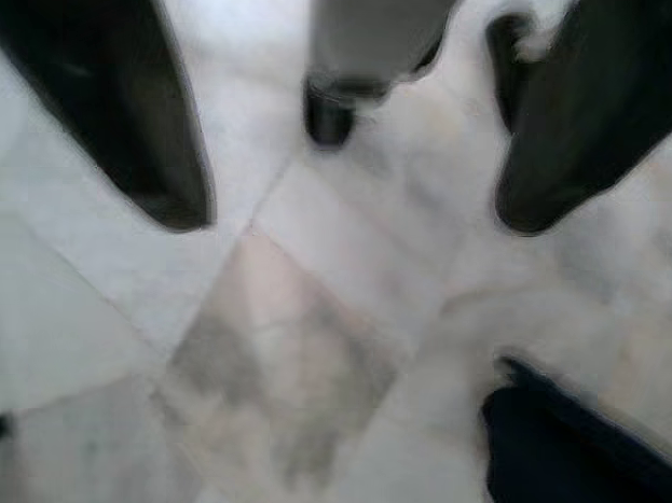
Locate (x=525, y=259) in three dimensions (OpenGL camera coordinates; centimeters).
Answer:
(28.0, -1.1, -62.9)

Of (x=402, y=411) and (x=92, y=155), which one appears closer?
(x=92, y=155)

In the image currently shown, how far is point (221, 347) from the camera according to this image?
0.613 m

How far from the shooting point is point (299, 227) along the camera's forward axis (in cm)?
60.4

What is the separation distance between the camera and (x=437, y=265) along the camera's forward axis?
620 millimetres

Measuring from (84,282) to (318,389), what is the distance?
1.192ft

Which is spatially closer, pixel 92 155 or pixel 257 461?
pixel 92 155

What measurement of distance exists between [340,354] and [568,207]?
0.563 m

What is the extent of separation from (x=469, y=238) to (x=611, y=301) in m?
0.251

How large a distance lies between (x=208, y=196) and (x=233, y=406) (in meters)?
0.582

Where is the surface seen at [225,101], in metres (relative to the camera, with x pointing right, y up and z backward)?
(-0.149, 0.203, -0.584)

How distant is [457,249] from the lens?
0.620m

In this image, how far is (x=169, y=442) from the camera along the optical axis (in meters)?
0.615

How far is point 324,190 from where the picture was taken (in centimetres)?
60.2

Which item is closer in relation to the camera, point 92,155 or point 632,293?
point 92,155

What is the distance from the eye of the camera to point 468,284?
0.626 m

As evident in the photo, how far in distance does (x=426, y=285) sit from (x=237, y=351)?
28.8 centimetres

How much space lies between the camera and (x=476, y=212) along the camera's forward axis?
61.8cm

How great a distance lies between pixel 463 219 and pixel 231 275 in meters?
0.340

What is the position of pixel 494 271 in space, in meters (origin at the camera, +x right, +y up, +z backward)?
(0.232, -0.030, -0.627)

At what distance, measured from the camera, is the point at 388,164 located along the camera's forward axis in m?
0.605
